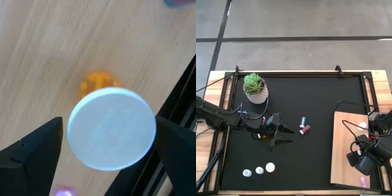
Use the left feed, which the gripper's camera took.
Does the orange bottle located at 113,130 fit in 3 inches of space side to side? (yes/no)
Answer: yes
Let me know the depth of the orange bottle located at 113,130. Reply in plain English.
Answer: It's roughly 3.5 inches from the lens.
